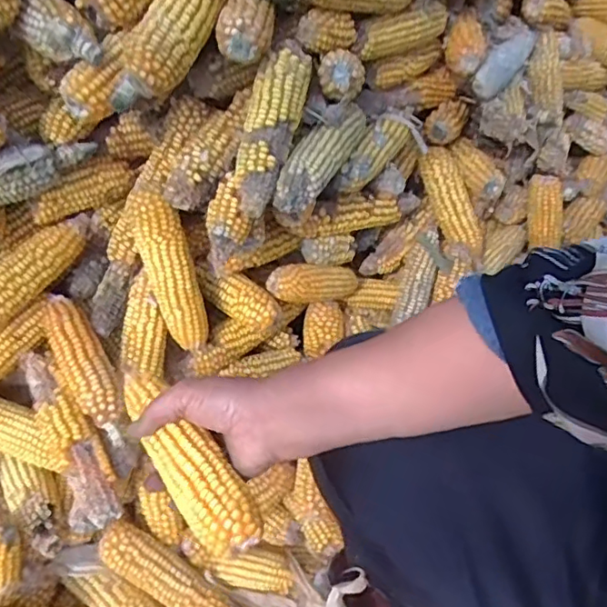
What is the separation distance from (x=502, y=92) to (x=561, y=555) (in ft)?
1.889

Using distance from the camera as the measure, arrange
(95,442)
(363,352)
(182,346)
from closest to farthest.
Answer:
(363,352) < (95,442) < (182,346)

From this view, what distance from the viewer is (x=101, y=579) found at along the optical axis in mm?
619

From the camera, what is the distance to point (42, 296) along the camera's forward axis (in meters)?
0.616

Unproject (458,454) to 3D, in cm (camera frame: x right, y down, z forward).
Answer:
(11.1, 10.9, 41.5)

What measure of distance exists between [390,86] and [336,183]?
0.159m

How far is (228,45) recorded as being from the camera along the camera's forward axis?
51.2cm

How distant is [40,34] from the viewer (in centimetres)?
49.0

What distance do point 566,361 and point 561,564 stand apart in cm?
18.9

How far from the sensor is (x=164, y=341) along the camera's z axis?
2.042 feet

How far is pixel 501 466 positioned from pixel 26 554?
1.557 feet

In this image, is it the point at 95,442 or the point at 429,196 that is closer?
the point at 95,442

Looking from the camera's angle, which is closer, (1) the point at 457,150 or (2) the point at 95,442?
(2) the point at 95,442

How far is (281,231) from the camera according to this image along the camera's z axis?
2.233ft

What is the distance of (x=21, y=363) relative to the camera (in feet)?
1.952

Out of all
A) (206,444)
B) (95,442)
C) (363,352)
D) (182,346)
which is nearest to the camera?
(363,352)

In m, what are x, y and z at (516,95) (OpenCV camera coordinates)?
(0.277, -0.269, 0.771)

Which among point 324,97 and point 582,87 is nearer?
point 324,97

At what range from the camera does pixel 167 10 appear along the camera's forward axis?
0.488 metres

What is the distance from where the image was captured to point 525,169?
845 mm

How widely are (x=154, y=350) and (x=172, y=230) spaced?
132 mm

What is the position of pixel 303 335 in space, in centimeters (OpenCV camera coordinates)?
(0.0, 4.1, 73.9)

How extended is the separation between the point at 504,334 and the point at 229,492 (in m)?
0.218
